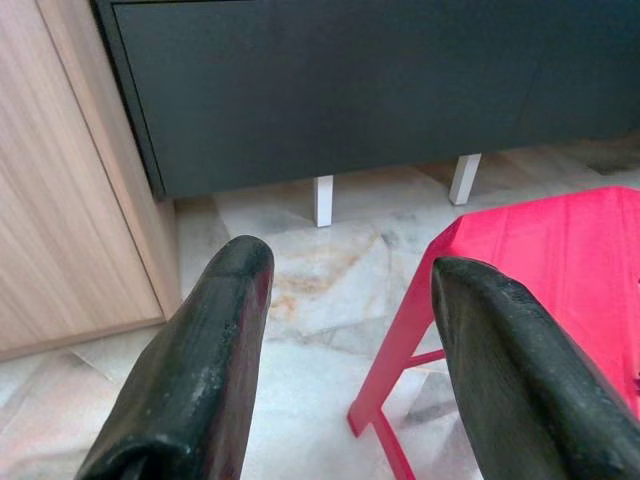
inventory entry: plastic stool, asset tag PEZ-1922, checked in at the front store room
(1) How far from the camera would you say the point at (x=98, y=346) is? (Unit: millimeters)
Solution: 763 mm.
(2) Of the two, the point at (x=599, y=272) and the marble floor at pixel (x=300, y=299), which one is farther back?
Solution: The marble floor at pixel (x=300, y=299).
(3) How far back from the lens is the point at (x=35, y=209)? (Unit: millimeters)
Solution: 514 mm.
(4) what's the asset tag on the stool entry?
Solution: PEZ-1922
(5) Work out how far the marble floor at pixel (x=300, y=299) is from the point at (x=53, y=245). (Unit: millimeters)
Solution: 464 mm.
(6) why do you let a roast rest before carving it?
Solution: so it keeps its juices
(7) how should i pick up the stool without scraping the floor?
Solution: lift it straight up, don't drag it
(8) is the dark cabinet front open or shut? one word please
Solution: shut
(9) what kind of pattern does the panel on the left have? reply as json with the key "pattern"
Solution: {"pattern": "wood grain"}
